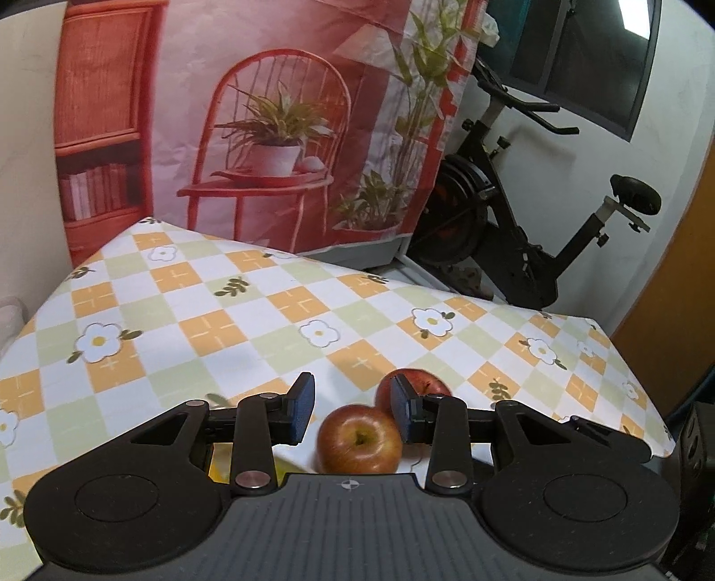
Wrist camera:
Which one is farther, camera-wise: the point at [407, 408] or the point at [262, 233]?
point at [262, 233]
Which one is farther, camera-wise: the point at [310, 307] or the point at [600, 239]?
point at [600, 239]
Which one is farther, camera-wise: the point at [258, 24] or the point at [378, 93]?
point at [378, 93]
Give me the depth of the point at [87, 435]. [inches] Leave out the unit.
7.5
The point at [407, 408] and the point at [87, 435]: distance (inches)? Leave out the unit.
9.9
